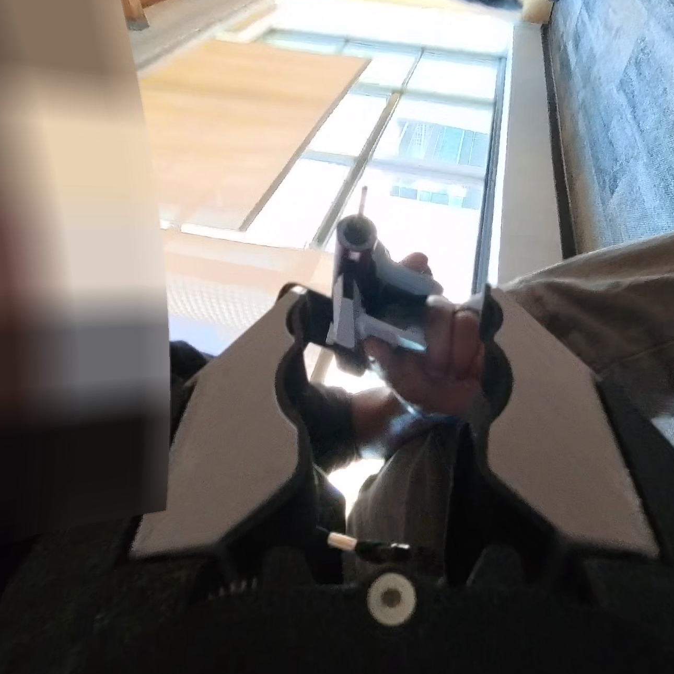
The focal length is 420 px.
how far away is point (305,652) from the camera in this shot approximately 0.048 metres
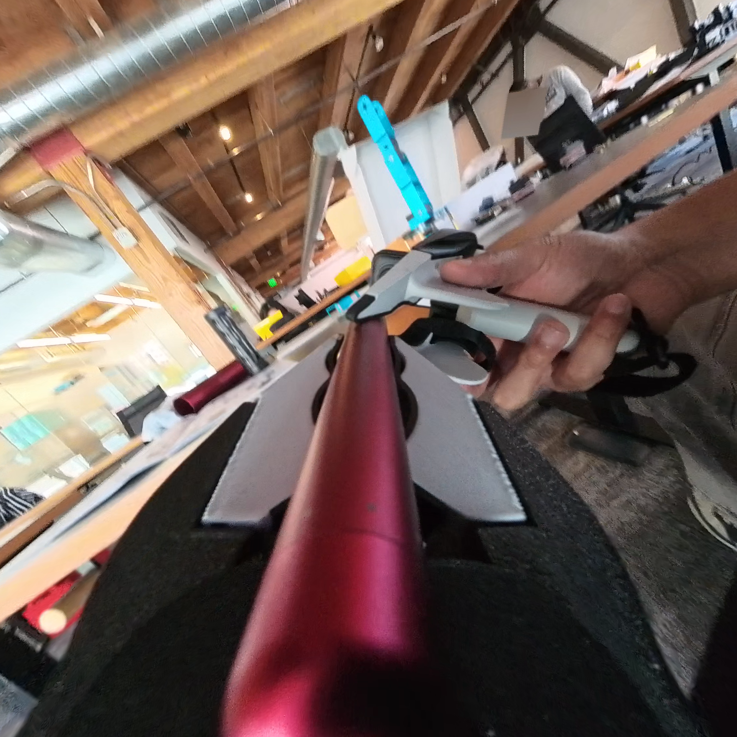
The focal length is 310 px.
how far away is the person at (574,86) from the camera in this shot approximately 2.388 metres
